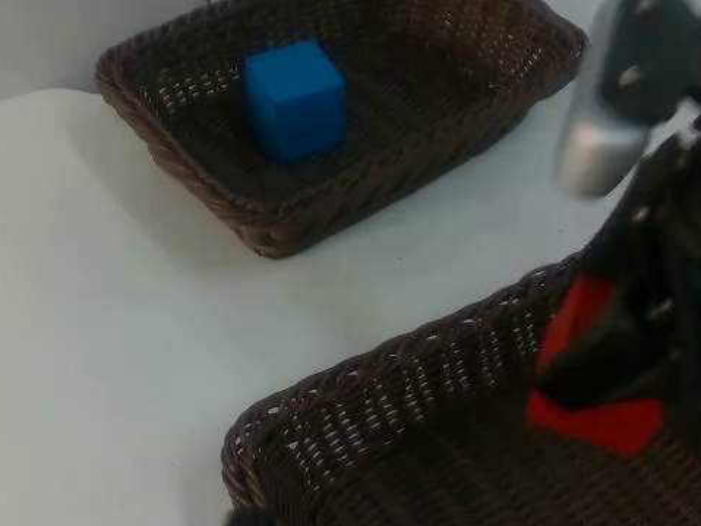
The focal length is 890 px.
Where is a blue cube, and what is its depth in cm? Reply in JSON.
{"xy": [294, 101], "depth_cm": 56.0}
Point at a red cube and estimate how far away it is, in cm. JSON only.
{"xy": [596, 408], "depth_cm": 37.2}
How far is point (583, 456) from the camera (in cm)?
47.5
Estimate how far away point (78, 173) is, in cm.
61.4
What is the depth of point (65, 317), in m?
0.538
